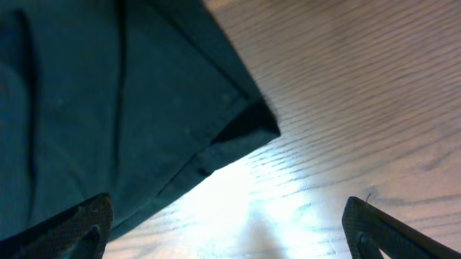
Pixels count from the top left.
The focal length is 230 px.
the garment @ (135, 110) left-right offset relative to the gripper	Left: 7.0 centimetres
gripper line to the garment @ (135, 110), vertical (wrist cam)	Up: 1.1 centimetres
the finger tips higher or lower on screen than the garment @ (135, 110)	Lower
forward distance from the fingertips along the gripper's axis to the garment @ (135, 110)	9.2 centimetres
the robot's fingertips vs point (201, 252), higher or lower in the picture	Higher
